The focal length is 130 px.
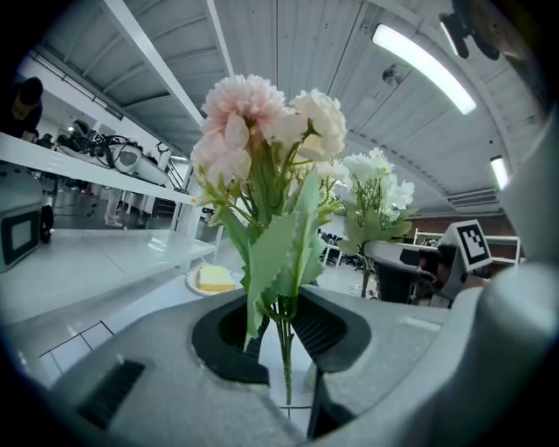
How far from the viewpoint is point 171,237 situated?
1049 mm

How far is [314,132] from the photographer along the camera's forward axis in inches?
3.22

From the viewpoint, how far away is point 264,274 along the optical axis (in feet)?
0.244

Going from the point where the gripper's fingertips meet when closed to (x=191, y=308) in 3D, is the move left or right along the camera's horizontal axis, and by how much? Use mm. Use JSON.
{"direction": "left", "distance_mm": 60}

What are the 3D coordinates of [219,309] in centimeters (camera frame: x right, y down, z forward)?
(-3.5, 5.2, 6.4)

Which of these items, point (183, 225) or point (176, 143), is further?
point (183, 225)

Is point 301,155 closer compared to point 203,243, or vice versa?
point 301,155

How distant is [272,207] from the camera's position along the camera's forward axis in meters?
0.095

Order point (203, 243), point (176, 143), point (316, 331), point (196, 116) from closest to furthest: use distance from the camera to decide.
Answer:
point (316, 331)
point (196, 116)
point (176, 143)
point (203, 243)

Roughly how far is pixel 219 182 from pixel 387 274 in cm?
22.8

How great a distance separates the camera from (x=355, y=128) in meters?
1.775

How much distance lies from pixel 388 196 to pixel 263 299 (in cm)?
23.6

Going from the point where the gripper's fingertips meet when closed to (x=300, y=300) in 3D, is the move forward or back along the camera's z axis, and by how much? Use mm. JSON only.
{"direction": "back", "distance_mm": 23}

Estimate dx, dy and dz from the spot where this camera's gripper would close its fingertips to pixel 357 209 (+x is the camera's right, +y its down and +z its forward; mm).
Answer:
(125, -72, 97)

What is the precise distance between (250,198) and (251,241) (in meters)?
0.032

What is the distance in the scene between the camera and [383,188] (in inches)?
7.15

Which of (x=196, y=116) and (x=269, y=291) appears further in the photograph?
(x=196, y=116)

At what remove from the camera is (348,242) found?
0.201 metres

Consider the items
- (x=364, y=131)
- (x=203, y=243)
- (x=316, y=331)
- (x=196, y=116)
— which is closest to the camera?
(x=316, y=331)

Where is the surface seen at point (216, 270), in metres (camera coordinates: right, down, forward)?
(-0.221, 0.172, 0.417)

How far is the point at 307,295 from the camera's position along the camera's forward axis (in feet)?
0.272

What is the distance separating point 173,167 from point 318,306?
5.942 m

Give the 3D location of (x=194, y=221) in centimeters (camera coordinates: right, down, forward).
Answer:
(-103.7, 0.6, 144.1)

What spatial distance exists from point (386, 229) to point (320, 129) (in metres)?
0.183

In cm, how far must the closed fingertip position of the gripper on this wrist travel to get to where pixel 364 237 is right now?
14.8

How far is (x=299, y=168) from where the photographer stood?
3.69 inches

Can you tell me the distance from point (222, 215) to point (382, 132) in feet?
8.869
